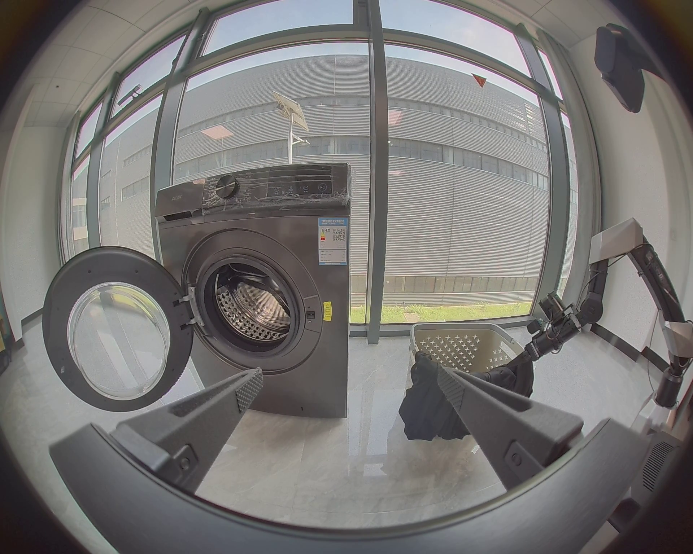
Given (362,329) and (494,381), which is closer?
(494,381)

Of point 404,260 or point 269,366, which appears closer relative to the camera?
point 269,366

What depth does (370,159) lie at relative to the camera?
925 millimetres

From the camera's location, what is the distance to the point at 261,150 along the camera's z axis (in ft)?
3.065

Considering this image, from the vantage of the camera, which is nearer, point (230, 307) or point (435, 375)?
point (435, 375)

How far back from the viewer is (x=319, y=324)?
488 mm

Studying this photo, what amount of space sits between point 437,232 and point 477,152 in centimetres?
59.9

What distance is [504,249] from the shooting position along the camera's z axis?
1.051 meters

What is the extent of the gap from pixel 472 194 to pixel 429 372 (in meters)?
1.072

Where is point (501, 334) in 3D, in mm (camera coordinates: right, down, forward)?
(580, 215, 561)

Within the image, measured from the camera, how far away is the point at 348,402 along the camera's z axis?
69.4 centimetres

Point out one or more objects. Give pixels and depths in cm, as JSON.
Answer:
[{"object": "machine", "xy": [318, 375], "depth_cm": 53.4}]

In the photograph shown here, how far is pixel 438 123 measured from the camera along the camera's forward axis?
2.726ft

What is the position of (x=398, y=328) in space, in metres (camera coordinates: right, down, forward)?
(0.338, 0.340, 1.177)

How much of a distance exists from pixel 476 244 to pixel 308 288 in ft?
3.668

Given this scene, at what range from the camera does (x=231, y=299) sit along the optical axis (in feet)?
1.787

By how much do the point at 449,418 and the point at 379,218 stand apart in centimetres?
85.7

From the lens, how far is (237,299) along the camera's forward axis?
1.787 feet
